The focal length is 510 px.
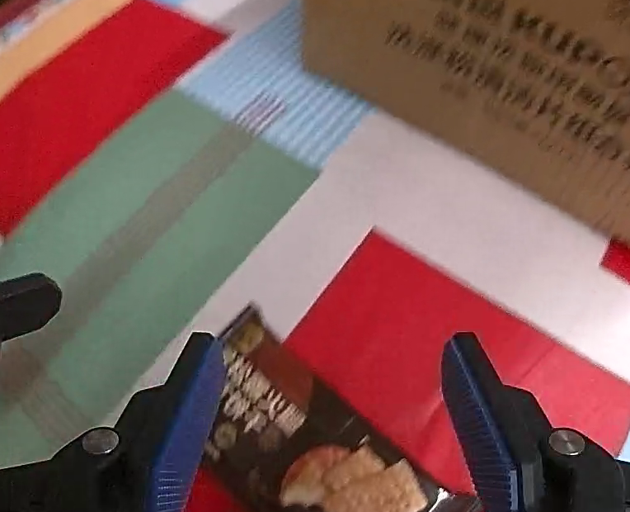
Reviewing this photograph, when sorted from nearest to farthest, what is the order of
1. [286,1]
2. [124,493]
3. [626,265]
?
1. [124,493]
2. [626,265]
3. [286,1]

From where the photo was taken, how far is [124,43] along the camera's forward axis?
29.8cm

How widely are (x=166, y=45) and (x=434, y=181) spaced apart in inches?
7.46

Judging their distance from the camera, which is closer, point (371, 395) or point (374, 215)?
point (371, 395)

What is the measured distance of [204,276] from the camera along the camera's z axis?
22.2 cm

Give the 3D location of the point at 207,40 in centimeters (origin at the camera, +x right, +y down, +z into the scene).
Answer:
(-6.9, -13.4, 29.5)

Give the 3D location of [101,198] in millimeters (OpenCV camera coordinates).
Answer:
(-109, -27, 241)

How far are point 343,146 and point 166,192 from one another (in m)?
0.09

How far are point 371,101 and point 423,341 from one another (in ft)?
0.43

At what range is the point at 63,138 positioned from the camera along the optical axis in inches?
10.27

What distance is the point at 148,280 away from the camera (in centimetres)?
22.1

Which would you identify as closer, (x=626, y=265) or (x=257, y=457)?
(x=257, y=457)

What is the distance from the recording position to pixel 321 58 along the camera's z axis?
25.7 centimetres

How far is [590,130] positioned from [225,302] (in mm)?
170

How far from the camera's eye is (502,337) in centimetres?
20.6

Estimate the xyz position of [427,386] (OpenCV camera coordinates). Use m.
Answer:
(0.045, 0.053, 0.198)

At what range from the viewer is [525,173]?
8.97 inches

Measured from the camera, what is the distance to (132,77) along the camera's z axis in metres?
0.28

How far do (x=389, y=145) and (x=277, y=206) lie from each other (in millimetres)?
66

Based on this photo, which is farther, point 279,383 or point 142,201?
point 142,201

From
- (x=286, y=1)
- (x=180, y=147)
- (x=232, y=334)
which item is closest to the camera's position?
(x=232, y=334)

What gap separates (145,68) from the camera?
28.5 cm

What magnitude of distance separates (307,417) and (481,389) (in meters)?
0.09
